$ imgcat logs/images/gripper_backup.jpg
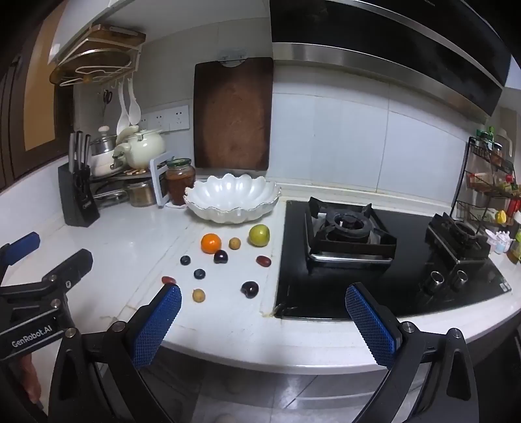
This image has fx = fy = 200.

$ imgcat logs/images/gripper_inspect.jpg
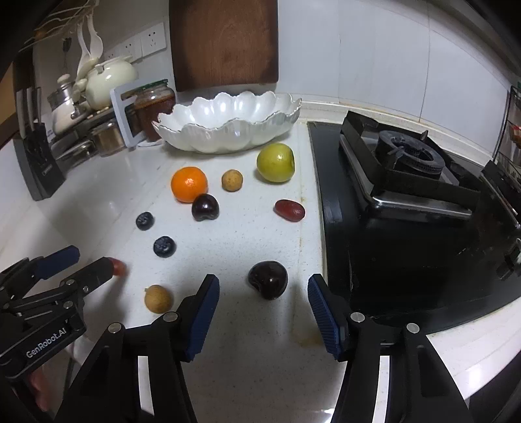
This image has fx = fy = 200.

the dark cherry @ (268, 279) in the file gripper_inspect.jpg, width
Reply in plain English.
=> That'd be about 0.029 m.
